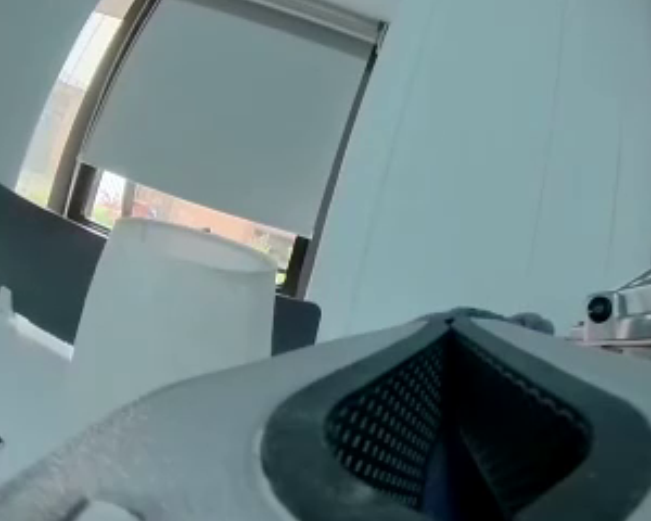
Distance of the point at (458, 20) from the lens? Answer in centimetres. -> 67 centimetres
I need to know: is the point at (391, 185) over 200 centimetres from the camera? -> No
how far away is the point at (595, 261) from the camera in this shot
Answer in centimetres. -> 75 centimetres
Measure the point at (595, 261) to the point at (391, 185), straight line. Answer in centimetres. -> 66 centimetres
